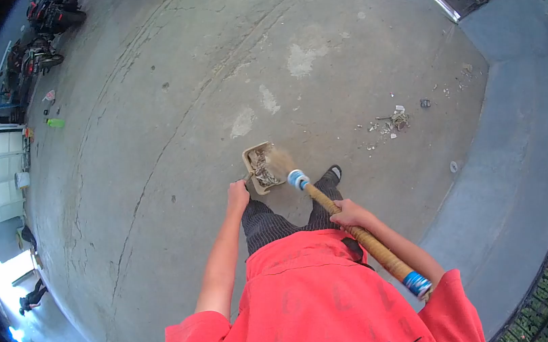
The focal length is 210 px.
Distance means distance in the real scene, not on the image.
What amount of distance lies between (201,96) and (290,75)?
61.2 cm

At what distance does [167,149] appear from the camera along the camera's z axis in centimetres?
134.6

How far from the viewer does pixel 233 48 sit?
125.3cm

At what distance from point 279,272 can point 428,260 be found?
0.31 meters

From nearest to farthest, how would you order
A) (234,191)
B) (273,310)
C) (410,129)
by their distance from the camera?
1. (273,310)
2. (234,191)
3. (410,129)

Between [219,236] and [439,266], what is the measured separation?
0.49 meters

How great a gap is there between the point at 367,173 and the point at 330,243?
993 millimetres

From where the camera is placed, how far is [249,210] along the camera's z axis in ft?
3.82

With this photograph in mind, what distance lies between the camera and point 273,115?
126.8 centimetres

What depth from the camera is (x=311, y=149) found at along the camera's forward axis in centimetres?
130.0

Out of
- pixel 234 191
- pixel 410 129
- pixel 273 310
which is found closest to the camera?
pixel 273 310

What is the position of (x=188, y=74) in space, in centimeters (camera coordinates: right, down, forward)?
(-60.9, -67.5, 127.0)

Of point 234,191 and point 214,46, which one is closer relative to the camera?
point 234,191

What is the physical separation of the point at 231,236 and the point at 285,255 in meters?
0.14

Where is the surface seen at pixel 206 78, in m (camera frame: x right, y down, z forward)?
(-0.473, -0.634, 1.280)

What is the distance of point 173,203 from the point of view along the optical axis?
1380mm

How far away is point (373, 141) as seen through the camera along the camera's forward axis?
4.121 feet

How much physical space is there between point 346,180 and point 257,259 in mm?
977

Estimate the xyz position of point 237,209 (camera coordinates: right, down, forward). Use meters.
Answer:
(-0.102, 0.107, 0.559)

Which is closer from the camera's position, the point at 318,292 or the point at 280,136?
the point at 318,292

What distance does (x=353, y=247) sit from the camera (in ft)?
1.49

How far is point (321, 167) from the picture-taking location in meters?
1.33
